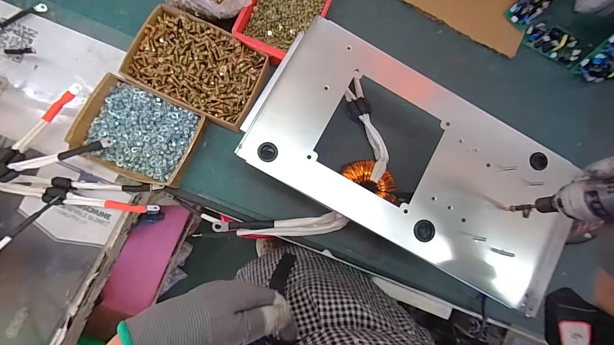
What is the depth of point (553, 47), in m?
0.581
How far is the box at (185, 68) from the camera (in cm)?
49.8
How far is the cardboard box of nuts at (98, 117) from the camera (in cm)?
47.9
